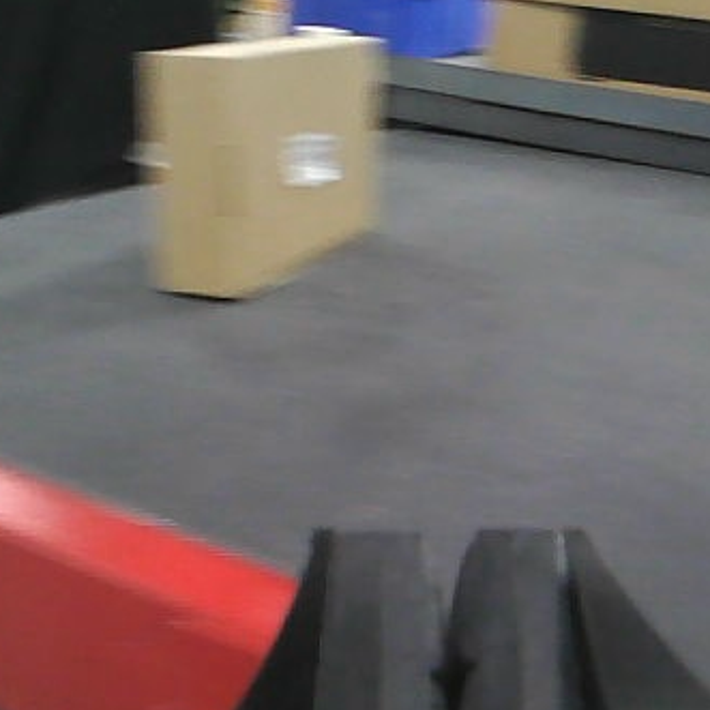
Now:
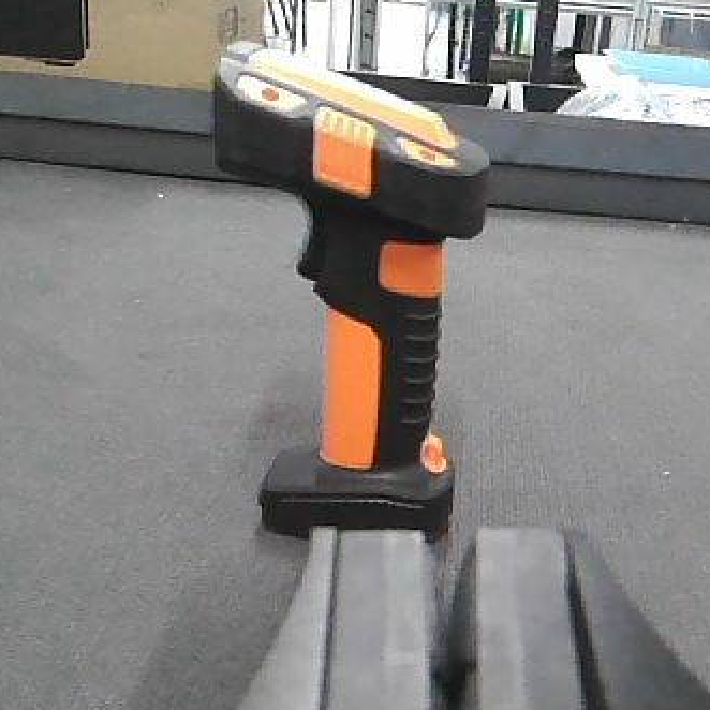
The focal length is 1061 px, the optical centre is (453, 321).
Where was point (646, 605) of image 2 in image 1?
[666, 620]
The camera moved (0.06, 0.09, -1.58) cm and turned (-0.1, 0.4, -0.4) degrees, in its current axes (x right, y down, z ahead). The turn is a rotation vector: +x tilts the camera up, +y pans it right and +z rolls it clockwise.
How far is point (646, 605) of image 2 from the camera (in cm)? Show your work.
In image 1: (666, 620)
Lens distortion: small
With the camera's turn undone = (666, 620) rotated by (0.1, -0.4, 0.4) degrees = (656, 619)
Shift in y = 619 - 605 = 14 px
Pixels from centre = 619 - 321 = 298 px
Depth = (focal length · move down - pixels from centre · move ahead) / shift = (1061 · 0.09 - 298 · (-1.58)) / 14 = (95.49 - (-470.84)) / 14 = 566.33 / 14 = 40.5 cm
